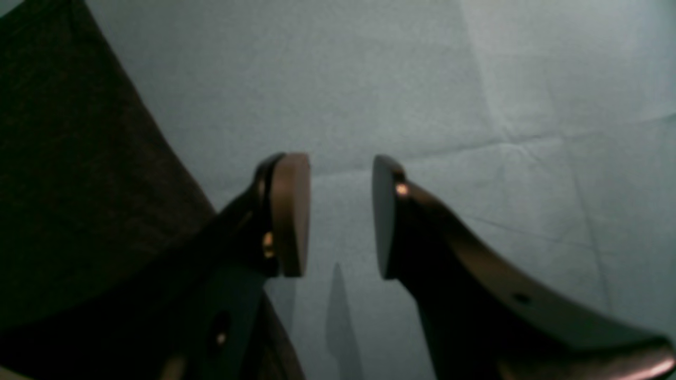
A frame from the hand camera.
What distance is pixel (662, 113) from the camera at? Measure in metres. roughly 0.298 m
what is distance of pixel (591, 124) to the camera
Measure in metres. roughly 0.268 m
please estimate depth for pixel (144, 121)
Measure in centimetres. roughly 16.8 cm
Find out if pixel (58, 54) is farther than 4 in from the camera yes
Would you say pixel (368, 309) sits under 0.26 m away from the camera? yes
